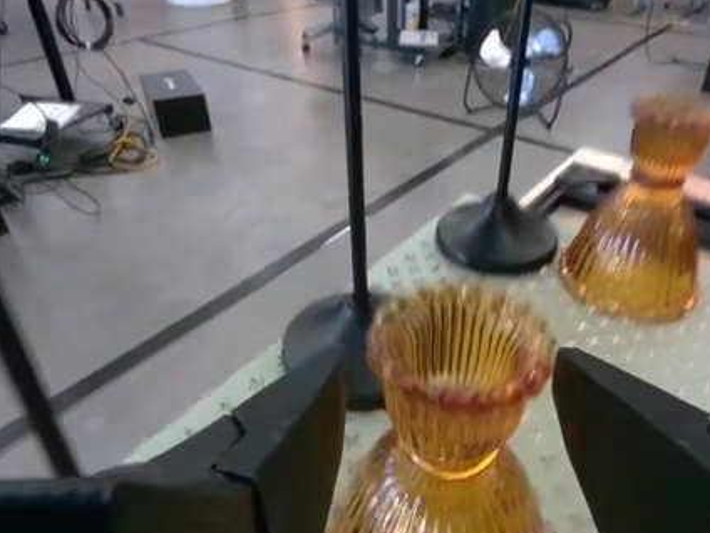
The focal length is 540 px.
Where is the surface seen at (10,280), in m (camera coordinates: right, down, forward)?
(-1.226, 0.052, 2.041)

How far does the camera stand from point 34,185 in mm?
2677

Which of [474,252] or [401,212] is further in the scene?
[401,212]

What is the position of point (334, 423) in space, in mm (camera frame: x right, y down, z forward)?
(-3, 27, 93)

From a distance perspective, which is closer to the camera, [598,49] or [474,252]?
[474,252]

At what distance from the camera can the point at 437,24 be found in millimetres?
4253

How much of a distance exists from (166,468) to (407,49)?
435.5 centimetres

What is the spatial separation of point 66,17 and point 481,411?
3.238 m

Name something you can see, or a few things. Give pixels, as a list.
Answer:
- amber glass holder (459, 394)

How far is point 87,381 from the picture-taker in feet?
5.283

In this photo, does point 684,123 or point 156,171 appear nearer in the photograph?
point 684,123

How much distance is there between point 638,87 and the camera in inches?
143.74

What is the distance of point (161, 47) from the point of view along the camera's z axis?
179.62 inches

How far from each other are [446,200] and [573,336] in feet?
7.355

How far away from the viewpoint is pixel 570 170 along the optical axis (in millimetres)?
650

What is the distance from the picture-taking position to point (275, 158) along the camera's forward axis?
9.313 feet

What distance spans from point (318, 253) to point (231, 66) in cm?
264.3

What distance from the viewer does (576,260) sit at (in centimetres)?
26.4
